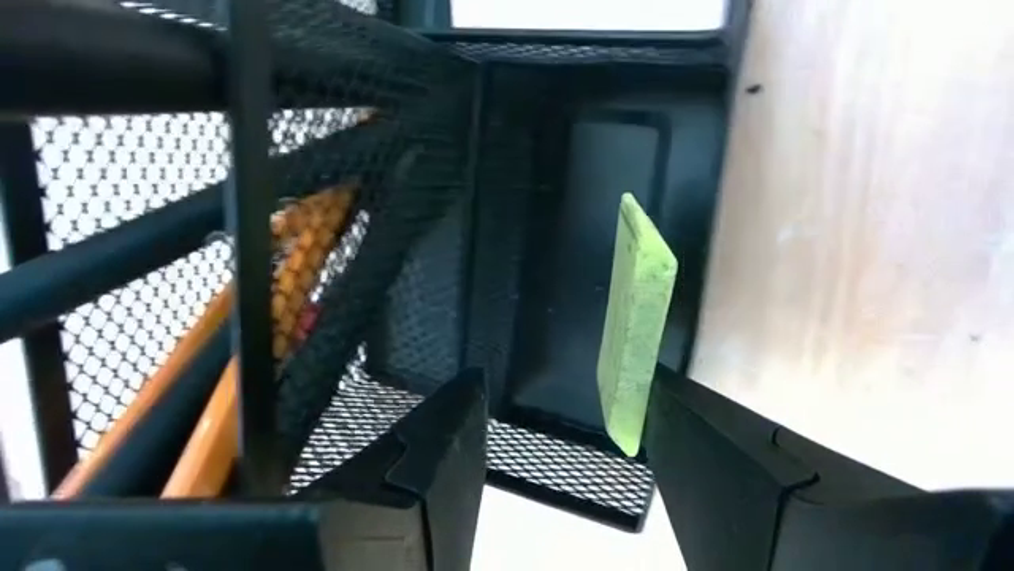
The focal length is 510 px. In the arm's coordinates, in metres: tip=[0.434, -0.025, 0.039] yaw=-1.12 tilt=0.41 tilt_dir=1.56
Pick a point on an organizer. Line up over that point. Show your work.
Organizer: at (474, 238)
Spot straight below the gripper: (600, 333)
Offset right in the picture ≈ -0.039 m
Offset up in the picture ≈ 0.027 m
Picture right, in the arm's axes = (cos(yaw), sin(yaw)) = (cos(-1.12), sin(-1.12)) = (0.436, -0.900)
Picture up, in the arm's axes = (-sin(yaw), cos(yaw)) = (0.900, 0.436)
Move = offset right × picture right + offset up × picture up = -0.039 × (0.436, -0.900) + 0.027 × (0.900, 0.436) = (0.007, 0.047) m
Target = tip + move = (0.434, -0.025) + (0.007, 0.047) = (0.441, 0.022) m
Distance to move = √(0.007² + 0.047²) = 0.048 m
Lined up before the move (within 0.02 m)? 0.048 ≥ 0.02, so no
